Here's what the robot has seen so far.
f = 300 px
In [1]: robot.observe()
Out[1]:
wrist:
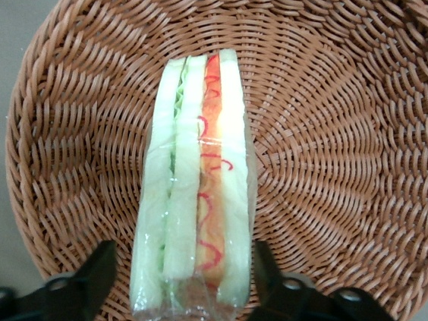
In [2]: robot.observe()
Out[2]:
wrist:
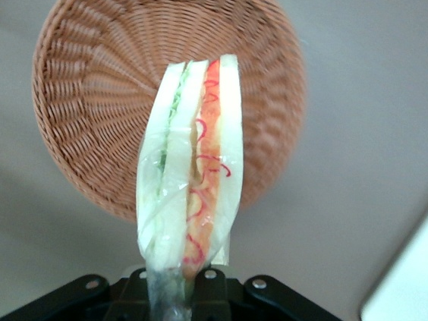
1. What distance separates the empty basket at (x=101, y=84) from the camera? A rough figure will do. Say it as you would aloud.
Fourteen inches
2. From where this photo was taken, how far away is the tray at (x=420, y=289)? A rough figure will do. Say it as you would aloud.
Sixteen inches
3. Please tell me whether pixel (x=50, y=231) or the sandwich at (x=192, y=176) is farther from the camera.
Pixel (x=50, y=231)
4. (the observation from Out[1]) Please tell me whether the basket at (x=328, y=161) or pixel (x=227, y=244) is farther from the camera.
The basket at (x=328, y=161)
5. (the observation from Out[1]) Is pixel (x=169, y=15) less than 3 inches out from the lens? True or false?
False
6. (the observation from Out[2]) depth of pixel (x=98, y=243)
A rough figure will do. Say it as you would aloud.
Sixteen inches
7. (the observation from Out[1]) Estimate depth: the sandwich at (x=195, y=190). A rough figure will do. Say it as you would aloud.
Five inches
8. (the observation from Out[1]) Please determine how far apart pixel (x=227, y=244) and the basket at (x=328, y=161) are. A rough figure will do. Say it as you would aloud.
Five inches
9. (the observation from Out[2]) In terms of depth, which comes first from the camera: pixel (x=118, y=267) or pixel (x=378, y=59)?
Pixel (x=378, y=59)
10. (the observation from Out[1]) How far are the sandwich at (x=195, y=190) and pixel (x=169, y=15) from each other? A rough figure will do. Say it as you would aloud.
Five inches
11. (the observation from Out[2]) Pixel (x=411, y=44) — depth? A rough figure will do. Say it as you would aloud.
Thirteen inches
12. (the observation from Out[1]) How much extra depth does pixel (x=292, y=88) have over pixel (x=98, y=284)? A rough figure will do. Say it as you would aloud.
Three inches
